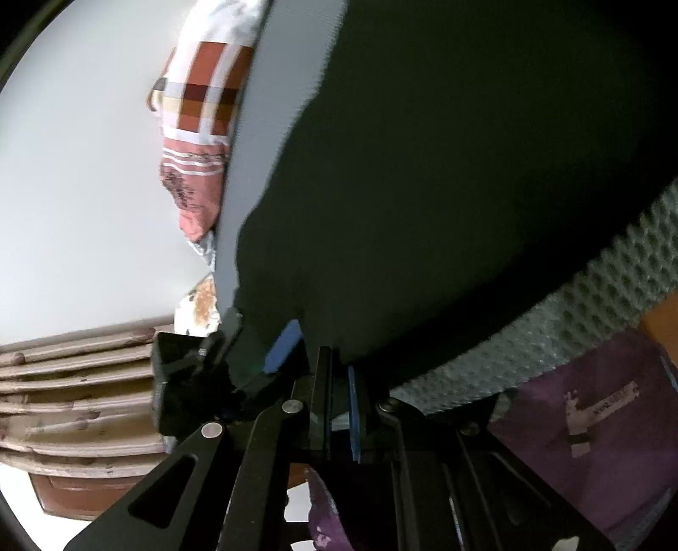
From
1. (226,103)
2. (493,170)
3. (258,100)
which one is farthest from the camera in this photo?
(226,103)

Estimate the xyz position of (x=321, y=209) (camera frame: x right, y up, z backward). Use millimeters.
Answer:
(-10, 46, -150)

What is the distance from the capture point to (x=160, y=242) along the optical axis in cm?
73.0

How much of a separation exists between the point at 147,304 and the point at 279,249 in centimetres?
110.4

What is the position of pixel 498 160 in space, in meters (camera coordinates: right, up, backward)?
(0.053, 0.042, -0.067)

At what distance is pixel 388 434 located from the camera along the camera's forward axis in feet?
0.24

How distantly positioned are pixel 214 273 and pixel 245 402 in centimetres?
63.8

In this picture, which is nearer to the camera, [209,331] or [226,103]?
[226,103]

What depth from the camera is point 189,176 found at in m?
0.42

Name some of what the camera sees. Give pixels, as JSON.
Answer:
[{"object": "pants", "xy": [466, 170]}, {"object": "person", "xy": [572, 424]}]

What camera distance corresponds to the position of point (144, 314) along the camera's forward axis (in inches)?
39.12

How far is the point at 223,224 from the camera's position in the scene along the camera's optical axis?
0.52 metres

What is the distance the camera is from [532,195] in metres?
0.06

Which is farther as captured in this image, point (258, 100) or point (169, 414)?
point (258, 100)

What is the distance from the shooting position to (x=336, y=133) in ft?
0.43

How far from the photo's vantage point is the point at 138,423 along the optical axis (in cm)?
82.3

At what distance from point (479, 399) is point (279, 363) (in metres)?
0.16

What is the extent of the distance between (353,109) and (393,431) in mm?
149
